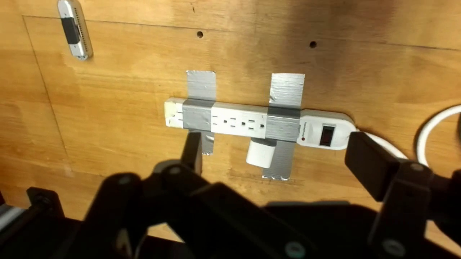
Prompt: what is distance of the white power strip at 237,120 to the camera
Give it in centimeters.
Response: Approximately 40.1 centimeters.

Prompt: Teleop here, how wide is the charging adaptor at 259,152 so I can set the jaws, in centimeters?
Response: The charging adaptor at 259,152: about 4.0 centimeters.

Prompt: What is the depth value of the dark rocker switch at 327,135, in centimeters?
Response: That's 37.4 centimeters.

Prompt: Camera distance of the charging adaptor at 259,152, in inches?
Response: Its depth is about 16.5 inches.

